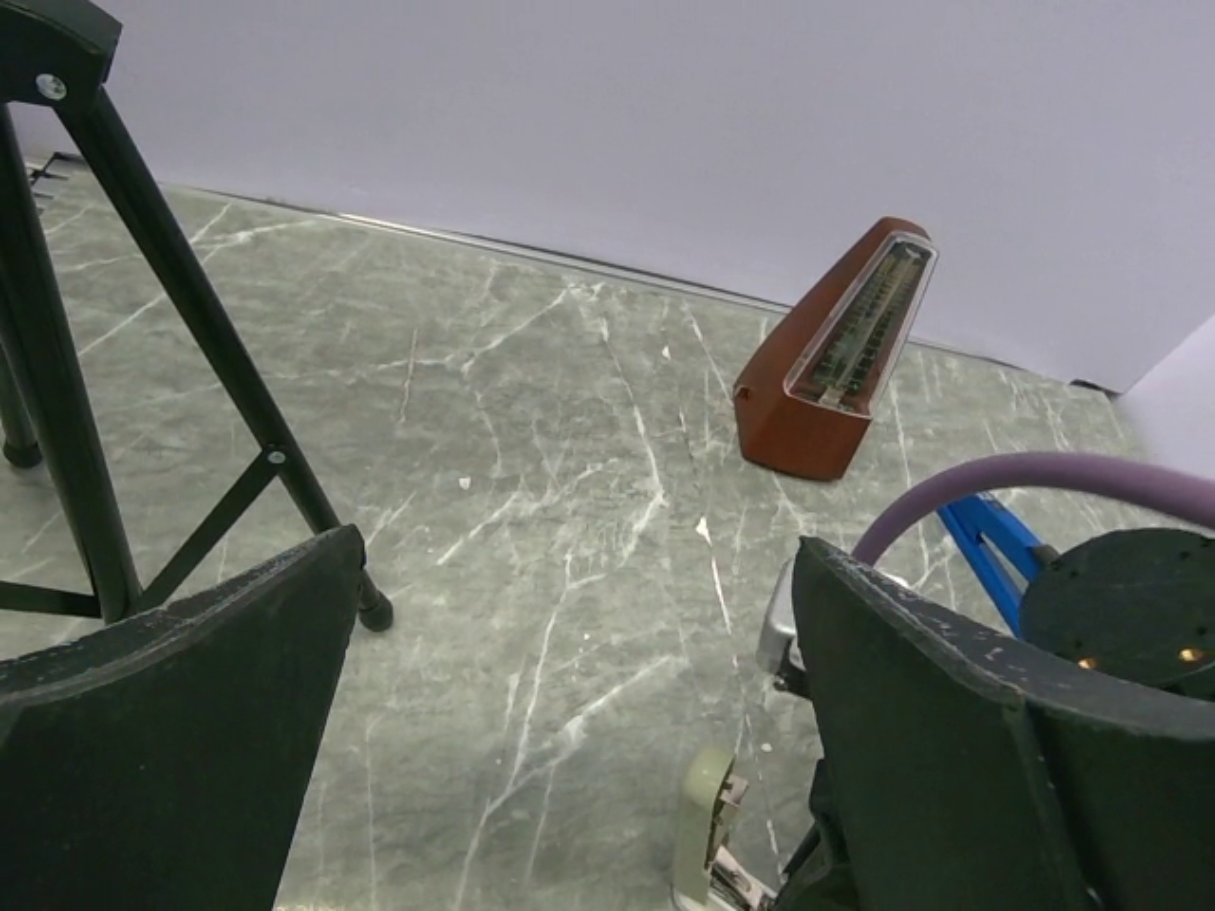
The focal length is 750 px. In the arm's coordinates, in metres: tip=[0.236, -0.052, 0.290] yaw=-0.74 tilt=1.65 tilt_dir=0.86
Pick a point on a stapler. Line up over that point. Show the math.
Stapler: pixel (710, 834)
Where the gripper would land: (397, 896)
Offset right in the picture ~ 0.123 m
Offset up in the picture ~ 0.017 m
Picture right, in the arm's axes = (cos(yaw), sin(yaw)) = (cos(-0.74), sin(-0.74)) = (0.738, -0.674)
Picture up, in the arm's axes = (-sin(yaw), cos(yaw)) = (0.674, 0.738)
Move = offset right * picture right + offset up * picture up = 0.123 * (0.738, -0.674) + 0.017 * (0.674, 0.738) = (0.102, -0.070) m
New position = tip + move = (0.236, -0.052) + (0.102, -0.070) = (0.338, -0.122) m
Distance to move = sqrt(0.102**2 + (-0.070)**2) = 0.124 m
Lined up to begin with (within 0.02 m)? 0.124 >= 0.02, so no
